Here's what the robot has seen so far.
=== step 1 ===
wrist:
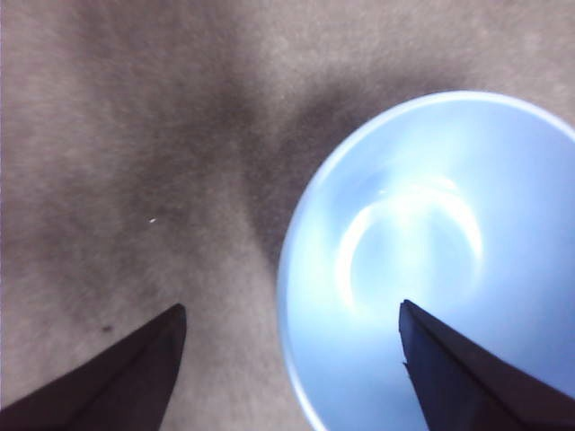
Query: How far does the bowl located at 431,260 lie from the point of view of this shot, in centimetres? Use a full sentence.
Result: In this image, the depth of the bowl located at 431,260 is roughly 19cm.
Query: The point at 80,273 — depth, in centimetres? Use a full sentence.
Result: The point at 80,273 appears at a camera distance of 17cm.
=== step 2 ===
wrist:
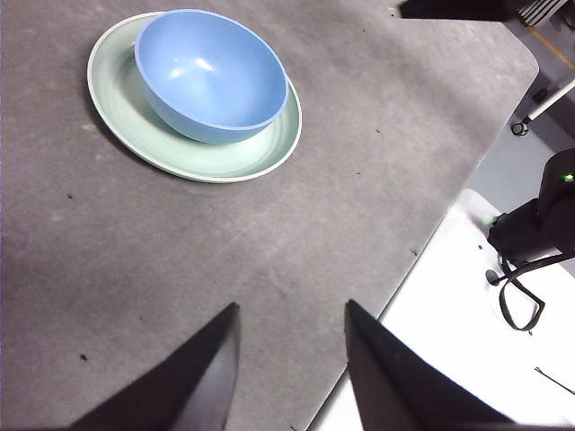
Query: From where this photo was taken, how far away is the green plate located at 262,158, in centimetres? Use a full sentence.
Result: Seen from the camera, the green plate located at 262,158 lies at a depth of 41cm.
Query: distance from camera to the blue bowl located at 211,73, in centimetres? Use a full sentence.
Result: Along the camera's viewing axis, the blue bowl located at 211,73 is 42cm out.
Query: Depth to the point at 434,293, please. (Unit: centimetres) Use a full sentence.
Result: The depth at the point at 434,293 is 42cm.
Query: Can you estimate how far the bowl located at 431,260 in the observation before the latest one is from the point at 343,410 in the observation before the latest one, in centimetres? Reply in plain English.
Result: Straight-line distance, the point at 343,410 in the observation before the latest one to the bowl located at 431,260 in the observation before the latest one: 8cm.
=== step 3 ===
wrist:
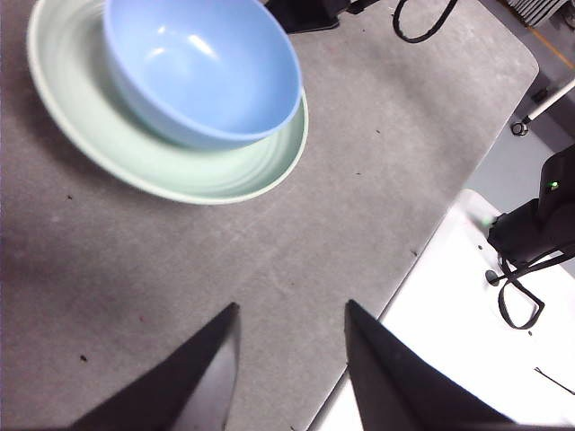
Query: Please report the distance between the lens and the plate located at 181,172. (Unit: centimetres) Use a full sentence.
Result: The plate located at 181,172 has a depth from the camera of 35cm.
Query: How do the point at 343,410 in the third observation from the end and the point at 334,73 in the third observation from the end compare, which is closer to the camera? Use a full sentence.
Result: Comparing how far the point at 343,410 in the third observation from the end and the point at 334,73 in the third observation from the end are from the camera, the nearer is the point at 343,410 in the third observation from the end.
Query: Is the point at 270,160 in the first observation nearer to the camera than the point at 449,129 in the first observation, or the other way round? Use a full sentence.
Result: Between the point at 449,129 in the first observation and the point at 270,160 in the first observation, the lens is nearest to the point at 449,129 in the first observation.
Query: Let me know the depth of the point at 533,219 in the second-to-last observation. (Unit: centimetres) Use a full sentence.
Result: Looking through the camera, the point at 533,219 in the second-to-last observation is about 44cm away.
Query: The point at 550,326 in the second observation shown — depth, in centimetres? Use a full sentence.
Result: The image puts the point at 550,326 in the second observation shown at a depth of 47cm.
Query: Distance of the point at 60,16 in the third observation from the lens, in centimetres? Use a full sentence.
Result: The point at 60,16 in the third observation appears at a camera distance of 30cm.
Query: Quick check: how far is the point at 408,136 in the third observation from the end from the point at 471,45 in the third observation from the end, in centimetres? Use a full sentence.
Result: The segment joining the point at 408,136 in the third observation from the end and the point at 471,45 in the third observation from the end has a length of 8cm.
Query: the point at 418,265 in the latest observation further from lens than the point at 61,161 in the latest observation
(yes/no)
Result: Yes
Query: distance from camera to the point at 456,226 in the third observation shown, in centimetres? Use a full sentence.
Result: The z-distance from the camera to the point at 456,226 in the third observation shown is 48cm.
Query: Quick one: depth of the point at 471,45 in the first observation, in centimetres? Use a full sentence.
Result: The point at 471,45 in the first observation lies at roughly 20cm from the camera.
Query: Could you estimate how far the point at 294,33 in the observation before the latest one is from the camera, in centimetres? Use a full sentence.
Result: The z-distance from the camera to the point at 294,33 in the observation before the latest one is 52cm.
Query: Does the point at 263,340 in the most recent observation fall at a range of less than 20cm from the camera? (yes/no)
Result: No
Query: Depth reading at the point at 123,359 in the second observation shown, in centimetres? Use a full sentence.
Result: The range from the camera to the point at 123,359 in the second observation shown is 28cm.
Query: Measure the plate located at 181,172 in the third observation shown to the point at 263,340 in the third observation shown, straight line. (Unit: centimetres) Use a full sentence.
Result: The plate located at 181,172 in the third observation shown and the point at 263,340 in the third observation shown sit about 16cm from each other.
